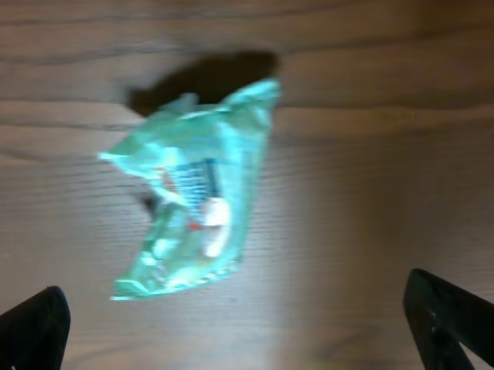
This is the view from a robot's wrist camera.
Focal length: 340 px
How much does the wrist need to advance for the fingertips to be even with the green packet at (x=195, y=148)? 56 mm along the approach axis.
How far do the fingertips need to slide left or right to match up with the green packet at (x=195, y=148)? 12 mm to the left, roughly.
